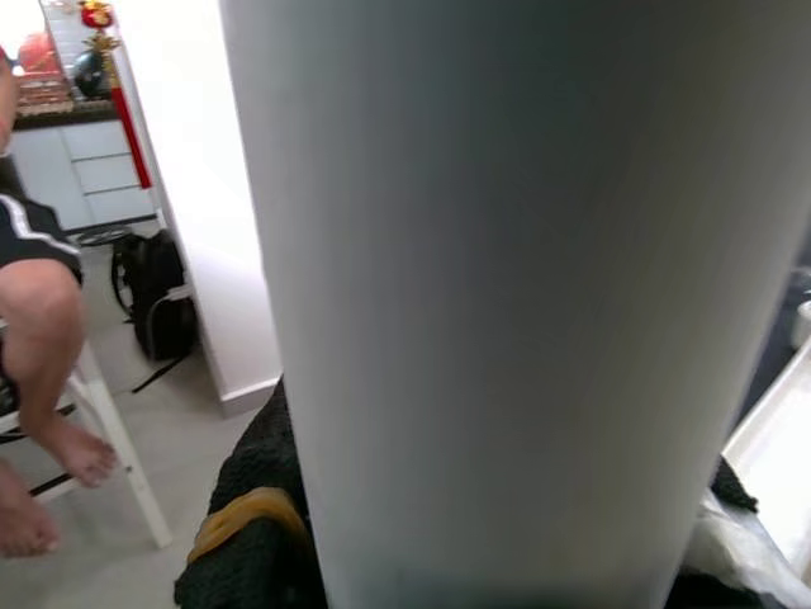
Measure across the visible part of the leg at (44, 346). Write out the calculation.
Physical span: about 38.1 cm
Endpoints: (27, 260), (71, 473)
Apparent span = sqrt((71 - 27)^2 + (473 - 260)^2) = 217 px
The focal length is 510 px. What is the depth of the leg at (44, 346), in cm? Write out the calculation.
Distance from the camera = focal length * physical span / apparent span = 510 * 38.1 / 217 = 89.5 cm
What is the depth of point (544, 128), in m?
0.045
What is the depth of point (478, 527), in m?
0.061
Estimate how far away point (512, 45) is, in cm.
4.4
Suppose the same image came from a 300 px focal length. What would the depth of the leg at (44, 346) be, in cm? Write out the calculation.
Distance from the camera = focal length * physical span / apparent span = 300 * 38.1 / 217 = 52.7 cm
